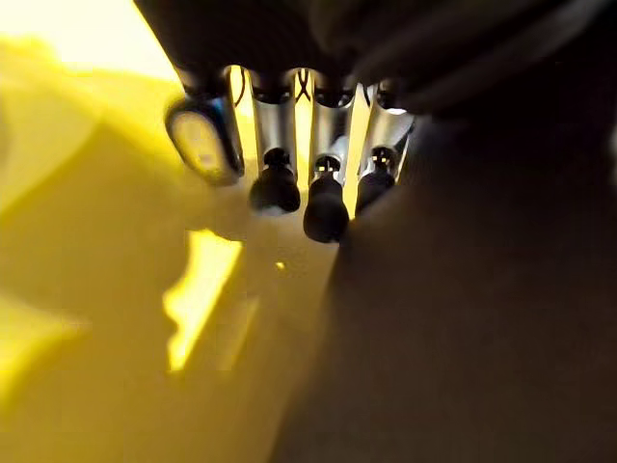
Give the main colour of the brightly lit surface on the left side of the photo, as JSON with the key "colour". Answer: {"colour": "yellow"}
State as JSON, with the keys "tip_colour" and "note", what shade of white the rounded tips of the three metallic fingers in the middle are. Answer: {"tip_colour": "black", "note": "The rounded tips are not white; they are black."}
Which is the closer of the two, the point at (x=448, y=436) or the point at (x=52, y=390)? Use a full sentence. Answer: Comparing the point at (x=448, y=436) and the point at (x=52, y=390), the smaller distance from the camera belongs to the point at (x=448, y=436).
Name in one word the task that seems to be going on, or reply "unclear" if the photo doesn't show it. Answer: Unclear
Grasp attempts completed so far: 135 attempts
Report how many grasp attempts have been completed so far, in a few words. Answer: 135 attempts
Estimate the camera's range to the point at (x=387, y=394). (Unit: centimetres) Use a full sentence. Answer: The distance from the camera to the point at (x=387, y=394) comes out to 8.4 centimeters.
